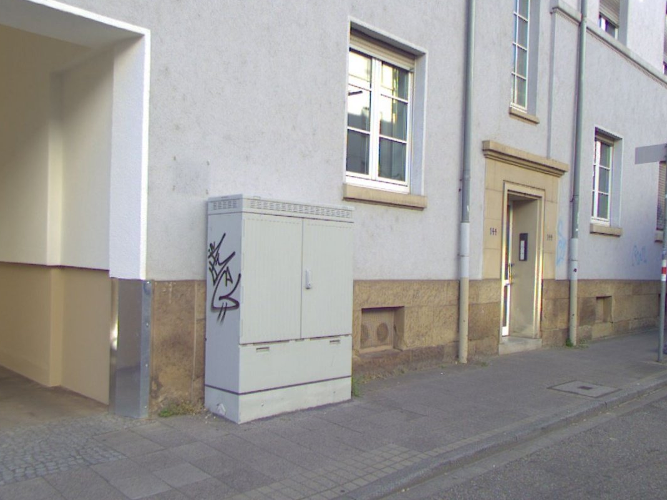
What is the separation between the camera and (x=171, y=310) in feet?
16.9

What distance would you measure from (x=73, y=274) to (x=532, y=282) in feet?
23.7

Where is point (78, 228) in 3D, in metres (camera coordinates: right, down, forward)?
(-2.46, -0.20, 5.84)

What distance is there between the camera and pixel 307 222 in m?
5.62

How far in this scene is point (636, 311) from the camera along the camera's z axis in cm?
1343

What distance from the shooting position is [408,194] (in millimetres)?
7511

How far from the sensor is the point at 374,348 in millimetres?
7384

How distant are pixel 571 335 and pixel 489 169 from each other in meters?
3.75

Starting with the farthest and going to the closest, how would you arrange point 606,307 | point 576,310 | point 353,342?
1. point 606,307
2. point 576,310
3. point 353,342

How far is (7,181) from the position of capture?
22.4ft

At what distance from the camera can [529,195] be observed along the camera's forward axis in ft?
34.0

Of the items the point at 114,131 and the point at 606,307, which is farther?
the point at 606,307

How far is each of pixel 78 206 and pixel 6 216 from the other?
166 centimetres

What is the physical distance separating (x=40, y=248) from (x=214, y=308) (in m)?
2.16

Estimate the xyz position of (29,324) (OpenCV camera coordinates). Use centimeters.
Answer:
(-333, 78, 655)

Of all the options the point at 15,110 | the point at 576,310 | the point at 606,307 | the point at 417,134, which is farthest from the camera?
the point at 606,307

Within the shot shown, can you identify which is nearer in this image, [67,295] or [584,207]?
[67,295]

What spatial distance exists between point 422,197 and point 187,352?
367cm

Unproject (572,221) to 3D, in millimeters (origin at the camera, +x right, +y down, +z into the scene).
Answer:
(4139, -465, 11085)

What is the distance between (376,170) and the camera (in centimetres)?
746

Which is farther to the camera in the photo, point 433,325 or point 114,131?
point 433,325

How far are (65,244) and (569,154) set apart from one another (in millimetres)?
8448

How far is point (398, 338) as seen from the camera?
7.65 meters
